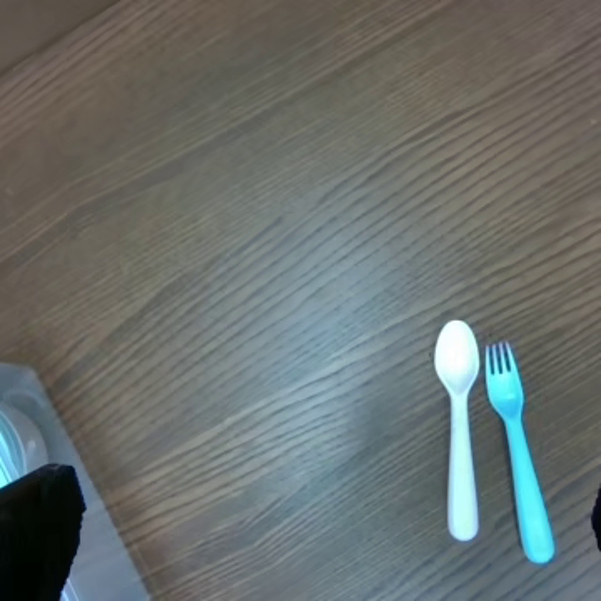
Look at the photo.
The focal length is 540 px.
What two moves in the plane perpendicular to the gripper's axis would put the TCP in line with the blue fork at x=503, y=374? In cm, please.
Aligning the claw with the blue fork at x=503, y=374 in the gripper frame takes 12.8 cm right and 14.7 cm down.
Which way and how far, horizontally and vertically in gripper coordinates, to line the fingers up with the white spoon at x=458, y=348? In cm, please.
The gripper should go 9.4 cm right and 13.0 cm down.
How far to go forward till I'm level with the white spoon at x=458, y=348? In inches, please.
Still 11.1 in.
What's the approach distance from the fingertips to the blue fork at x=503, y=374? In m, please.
0.272 m along the approach axis.
